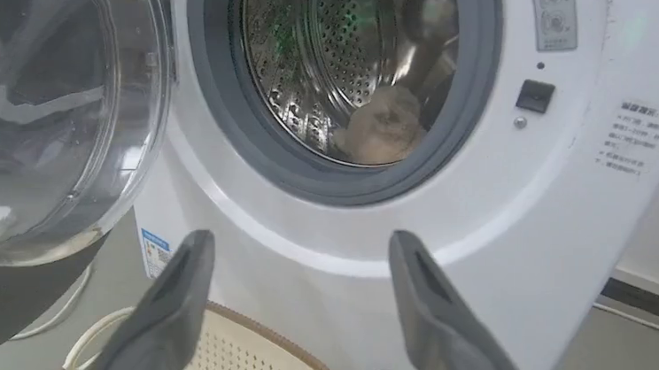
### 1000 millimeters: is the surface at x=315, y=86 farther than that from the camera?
Nope.

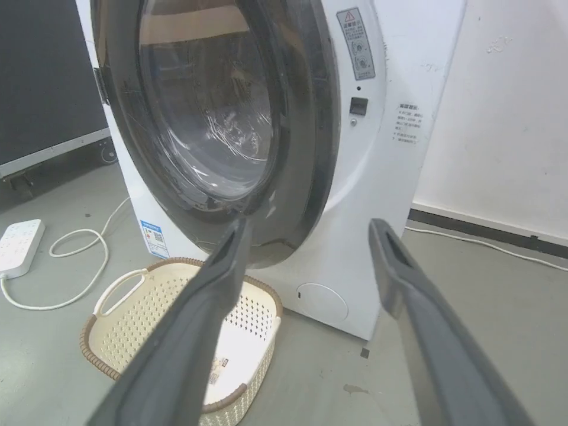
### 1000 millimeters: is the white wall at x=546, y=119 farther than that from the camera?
Nope.

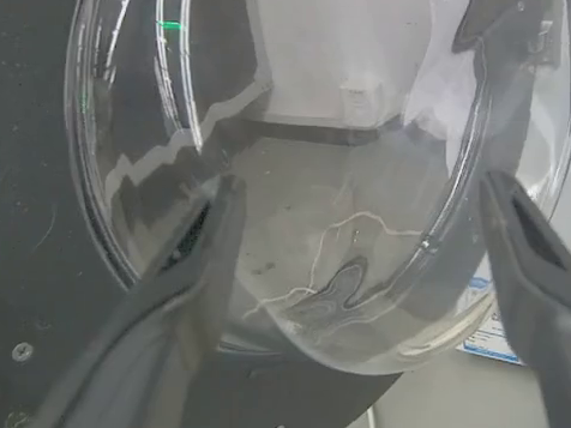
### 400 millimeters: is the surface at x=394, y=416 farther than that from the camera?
Yep.

